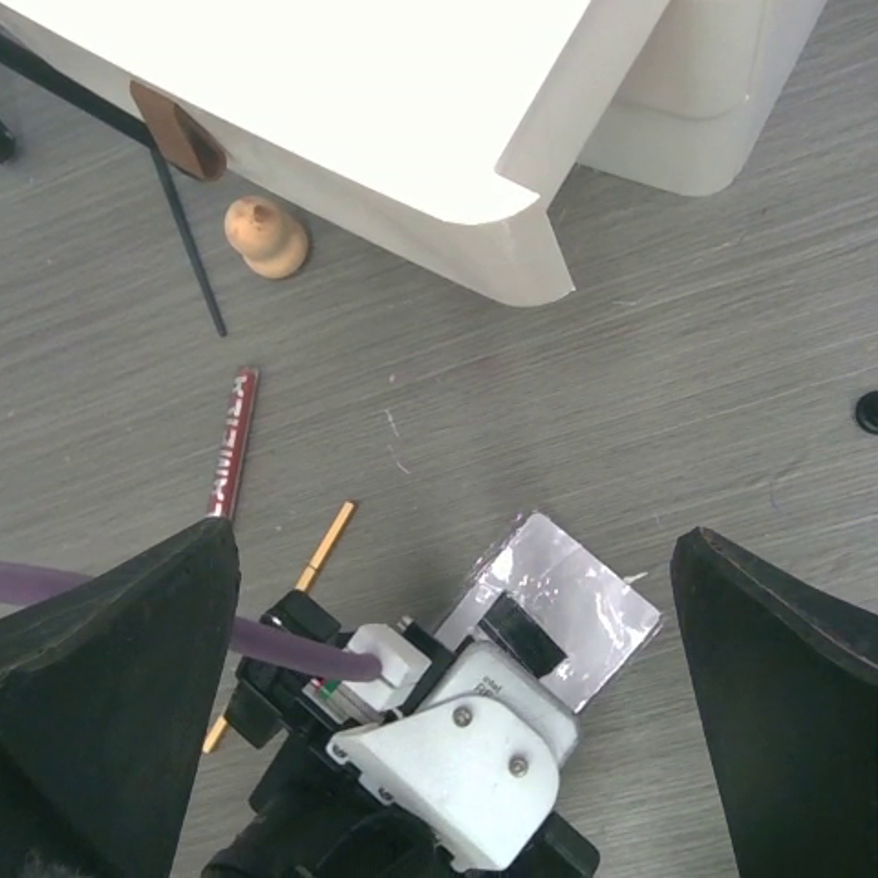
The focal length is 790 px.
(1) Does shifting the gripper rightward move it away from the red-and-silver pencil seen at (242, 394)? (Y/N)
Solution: Y
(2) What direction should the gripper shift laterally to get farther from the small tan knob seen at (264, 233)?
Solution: right
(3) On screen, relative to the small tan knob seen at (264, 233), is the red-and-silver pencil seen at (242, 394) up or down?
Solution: down
